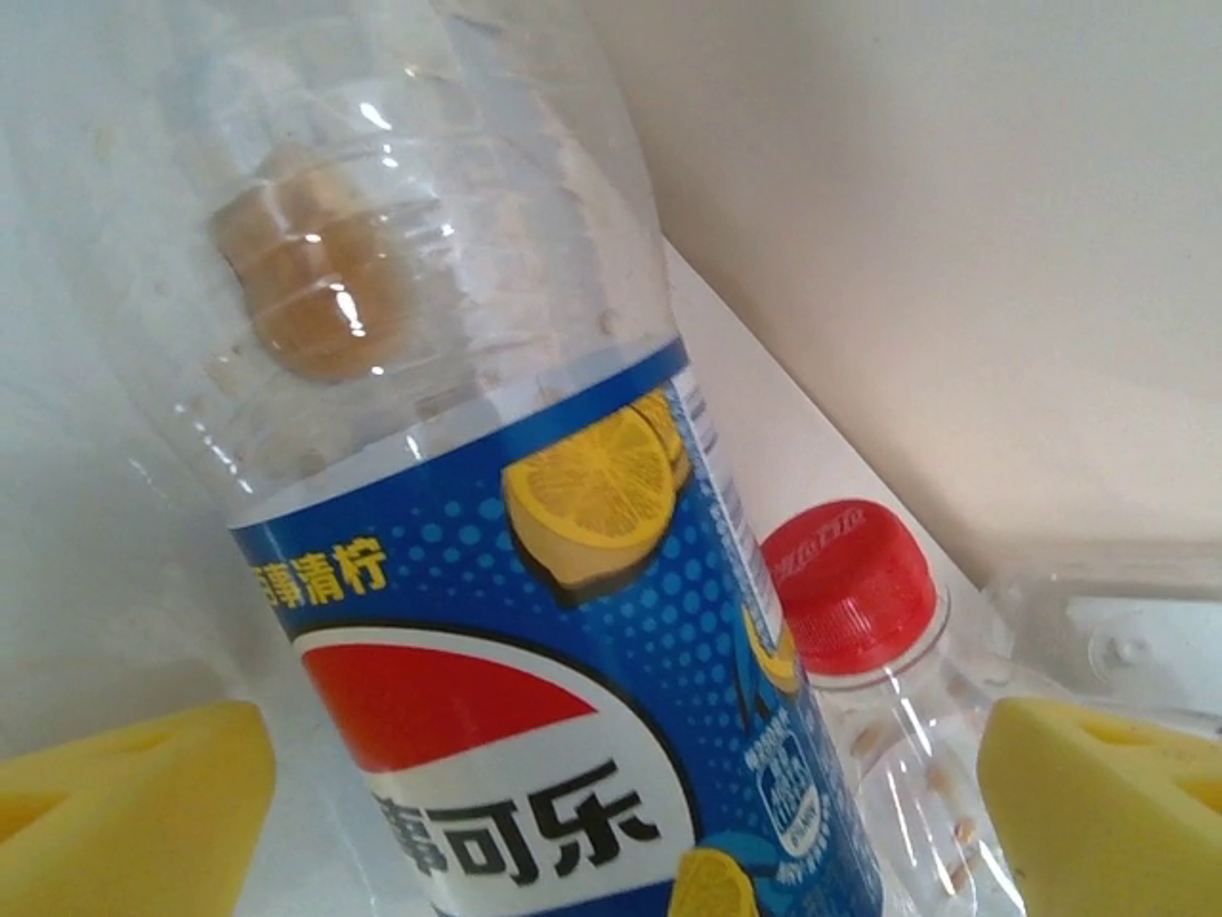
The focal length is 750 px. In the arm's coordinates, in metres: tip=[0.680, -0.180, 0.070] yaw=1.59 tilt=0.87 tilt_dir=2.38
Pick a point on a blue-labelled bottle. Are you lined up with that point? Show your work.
Blue-labelled bottle: at (573, 633)
Spot straight below the gripper: (624, 736)
Gap right in the picture ≈ -0.020 m
Gap up in the picture ≈ 0.014 m
Picture right, in the arm's axes = (cos(yaw), sin(yaw)) = (cos(1.59), sin(1.59)) = (-0.019, 1.000)
Picture up, in the arm's axes = (-sin(yaw), cos(yaw)) = (-1.000, -0.019)
Move = gap right * picture right + gap up * picture up = -0.020 * (-0.019, 1.000) + 0.014 * (-1.000, -0.019) = (-0.014, -0.020) m
Target = tip + move = (0.680, -0.180) + (-0.014, -0.020) = (0.666, -0.200) m
Length of the move = sqrt((-0.014)^2 + (-0.020)^2) = 0.024 m
Lined up (within 0.02 m)? 0.024 >= 0.02, so no
